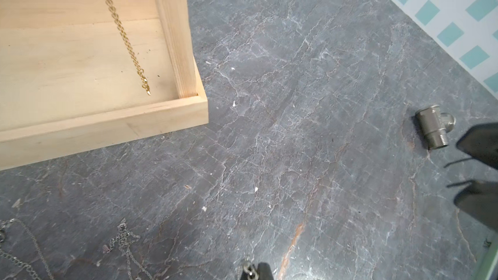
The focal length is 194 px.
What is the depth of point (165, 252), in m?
0.162
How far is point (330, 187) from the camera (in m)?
0.211
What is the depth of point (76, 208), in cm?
16.0
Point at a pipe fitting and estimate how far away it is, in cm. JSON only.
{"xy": [432, 128], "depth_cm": 24.9}
